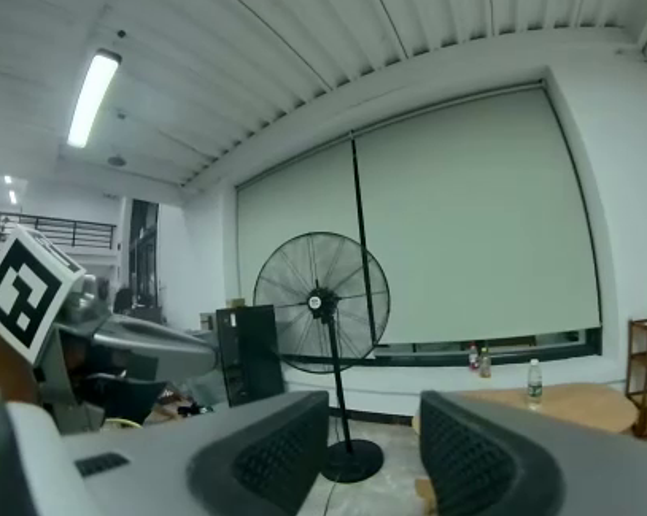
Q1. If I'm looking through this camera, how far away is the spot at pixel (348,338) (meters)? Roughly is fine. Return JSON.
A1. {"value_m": 1.32}

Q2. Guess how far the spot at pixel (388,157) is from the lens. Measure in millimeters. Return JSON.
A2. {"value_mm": 1984}

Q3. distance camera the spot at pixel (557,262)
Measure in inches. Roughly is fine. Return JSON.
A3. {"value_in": 46}

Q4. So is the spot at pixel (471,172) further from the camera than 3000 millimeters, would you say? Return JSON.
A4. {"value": false}

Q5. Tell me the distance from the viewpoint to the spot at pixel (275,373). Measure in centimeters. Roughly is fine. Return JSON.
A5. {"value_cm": 219}

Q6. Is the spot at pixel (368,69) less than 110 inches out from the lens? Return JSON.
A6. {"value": true}

